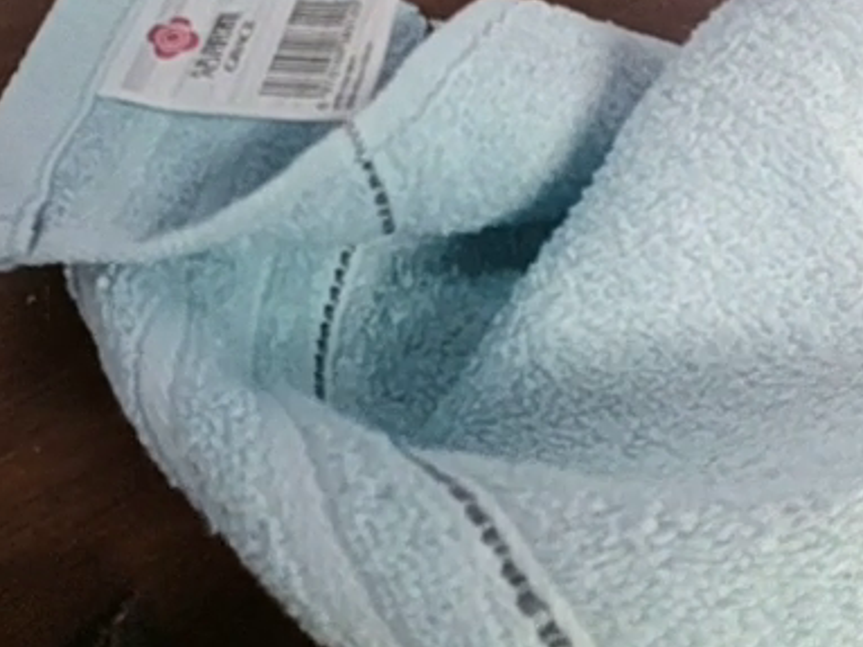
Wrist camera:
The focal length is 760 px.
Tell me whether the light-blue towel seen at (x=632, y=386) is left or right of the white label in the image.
right
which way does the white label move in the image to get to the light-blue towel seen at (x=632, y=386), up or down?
down
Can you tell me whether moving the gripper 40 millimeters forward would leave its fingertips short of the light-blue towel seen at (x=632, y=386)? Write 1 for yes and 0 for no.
0
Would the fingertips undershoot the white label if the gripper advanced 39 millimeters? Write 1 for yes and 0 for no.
1
